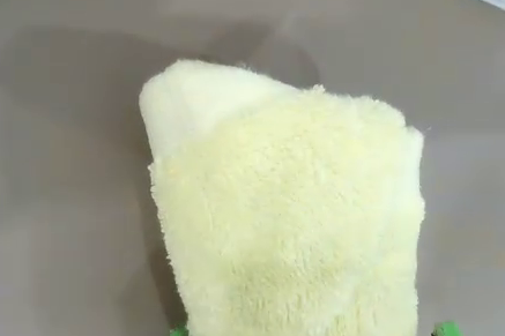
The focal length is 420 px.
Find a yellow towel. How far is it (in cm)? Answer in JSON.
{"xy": [296, 305], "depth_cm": 10.3}
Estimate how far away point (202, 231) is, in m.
0.099
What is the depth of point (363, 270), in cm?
10.7
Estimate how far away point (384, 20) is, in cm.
18.3
